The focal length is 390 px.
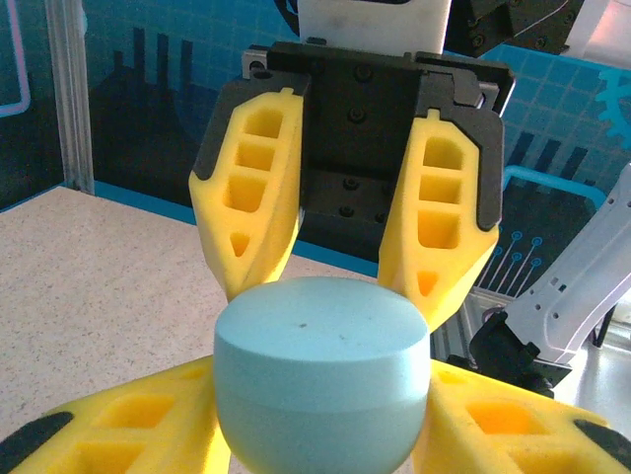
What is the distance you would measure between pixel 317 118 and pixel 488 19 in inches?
4.17

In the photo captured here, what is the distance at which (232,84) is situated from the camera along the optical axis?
117 mm

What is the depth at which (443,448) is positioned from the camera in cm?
6.2

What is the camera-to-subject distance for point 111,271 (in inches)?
21.93

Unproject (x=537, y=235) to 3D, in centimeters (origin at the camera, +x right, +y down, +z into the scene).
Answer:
(39.1, -0.2, 67.0)

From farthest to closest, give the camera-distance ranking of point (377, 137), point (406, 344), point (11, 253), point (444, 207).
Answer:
1. point (11, 253)
2. point (377, 137)
3. point (444, 207)
4. point (406, 344)

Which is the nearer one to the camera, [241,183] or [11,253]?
[241,183]

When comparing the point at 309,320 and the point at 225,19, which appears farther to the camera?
the point at 225,19

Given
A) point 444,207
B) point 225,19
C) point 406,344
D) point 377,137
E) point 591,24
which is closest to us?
point 406,344

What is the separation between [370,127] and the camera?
13.9 cm

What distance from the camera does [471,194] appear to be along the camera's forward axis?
10.0 centimetres

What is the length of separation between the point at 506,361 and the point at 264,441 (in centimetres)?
39.0

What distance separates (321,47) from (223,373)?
10.9 cm

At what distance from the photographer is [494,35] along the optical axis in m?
0.183

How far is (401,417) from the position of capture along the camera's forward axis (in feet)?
0.206

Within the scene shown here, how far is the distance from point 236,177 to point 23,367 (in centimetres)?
44.2

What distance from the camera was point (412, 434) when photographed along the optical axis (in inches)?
2.60

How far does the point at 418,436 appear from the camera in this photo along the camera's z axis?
7.3 cm

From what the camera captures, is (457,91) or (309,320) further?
(457,91)

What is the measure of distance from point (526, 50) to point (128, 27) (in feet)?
2.061

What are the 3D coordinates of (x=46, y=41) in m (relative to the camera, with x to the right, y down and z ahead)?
(-0.446, -0.323, 0.631)

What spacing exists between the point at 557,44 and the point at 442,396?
22.7cm

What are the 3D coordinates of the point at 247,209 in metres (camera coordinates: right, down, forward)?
(-0.019, -0.007, 0.108)
